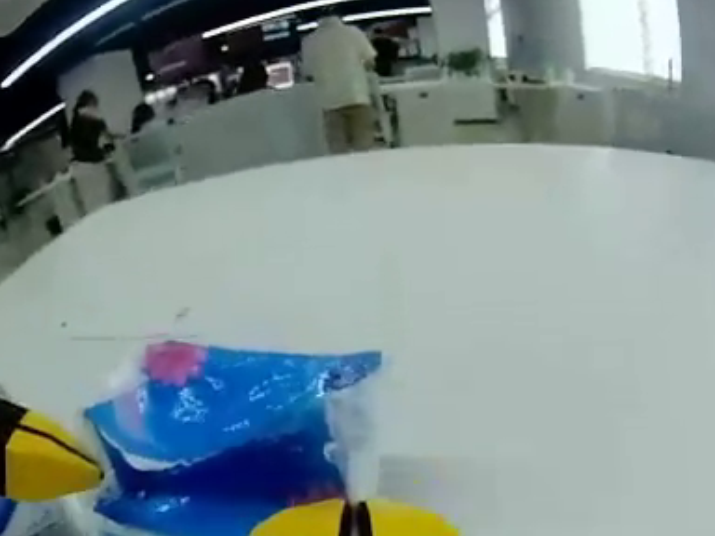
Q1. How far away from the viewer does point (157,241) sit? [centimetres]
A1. 56.9

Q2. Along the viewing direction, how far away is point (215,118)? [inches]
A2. 41.4

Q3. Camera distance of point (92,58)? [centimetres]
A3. 383.5

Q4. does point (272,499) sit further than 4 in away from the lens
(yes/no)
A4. yes

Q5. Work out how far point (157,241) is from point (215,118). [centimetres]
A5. 63.5

